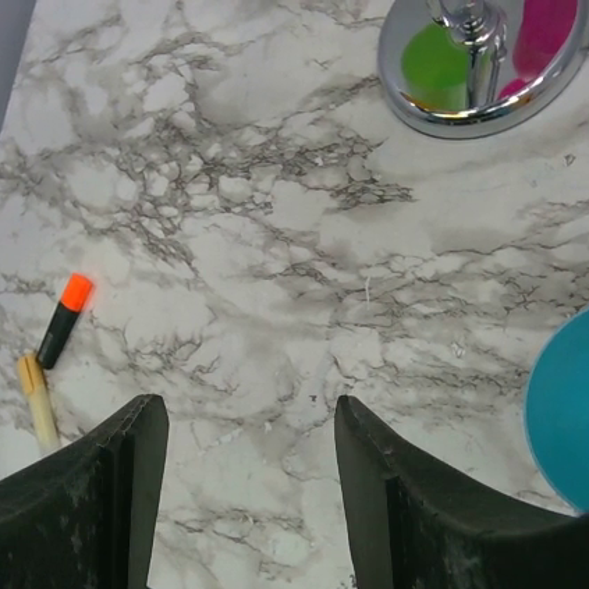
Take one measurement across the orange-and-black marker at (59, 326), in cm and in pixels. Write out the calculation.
Actual size ~ 10.6 cm
Endpoints: (40, 365), (84, 278)
Size in pixels = sqrt((84 - 40)**2 + (365 - 278)**2) = 97 px
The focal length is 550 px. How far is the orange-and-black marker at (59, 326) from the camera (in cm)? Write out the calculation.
Distance = focal length * actual size / size in pixels = 550 * 10.6 / 97 = 60.1 cm
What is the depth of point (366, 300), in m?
0.418
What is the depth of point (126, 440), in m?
0.108
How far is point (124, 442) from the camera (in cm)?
10.8
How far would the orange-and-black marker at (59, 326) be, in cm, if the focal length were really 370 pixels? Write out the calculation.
Distance = focal length * actual size / size in pixels = 370 * 10.6 / 97 = 40.4 cm
